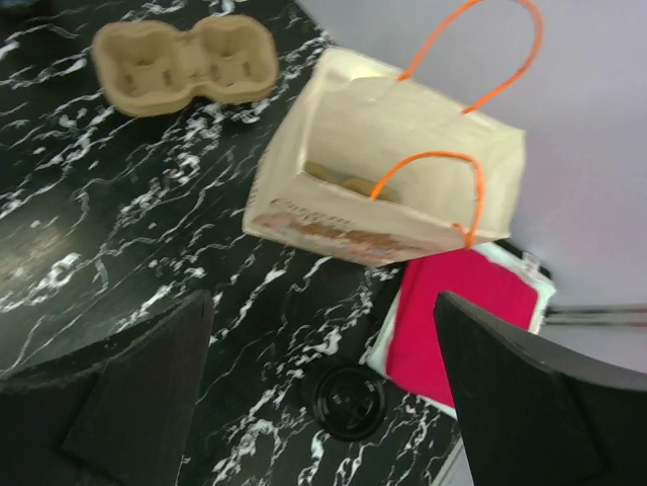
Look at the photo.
fingers to the bag at column 360, row 116 forward along the gripper's axis: 29.0 cm
